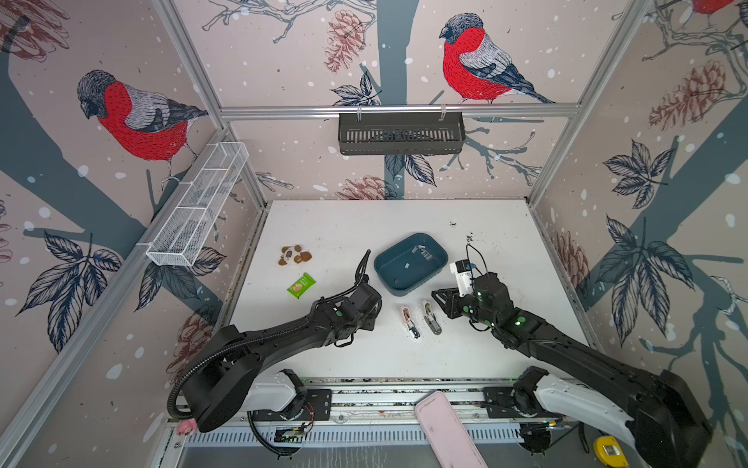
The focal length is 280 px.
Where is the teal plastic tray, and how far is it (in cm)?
(413, 260), 104.1 cm
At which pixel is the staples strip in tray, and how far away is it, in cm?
(422, 249), 106.3 cm
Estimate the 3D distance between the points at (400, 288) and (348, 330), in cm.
31.4
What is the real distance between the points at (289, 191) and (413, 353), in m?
0.827
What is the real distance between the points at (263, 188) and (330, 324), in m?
0.843
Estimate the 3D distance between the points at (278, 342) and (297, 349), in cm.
5.6
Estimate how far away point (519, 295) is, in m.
0.959
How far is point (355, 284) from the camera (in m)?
0.682
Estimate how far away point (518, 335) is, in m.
0.580
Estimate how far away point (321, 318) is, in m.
0.594
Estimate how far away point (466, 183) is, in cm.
122.3
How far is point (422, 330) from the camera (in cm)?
87.7
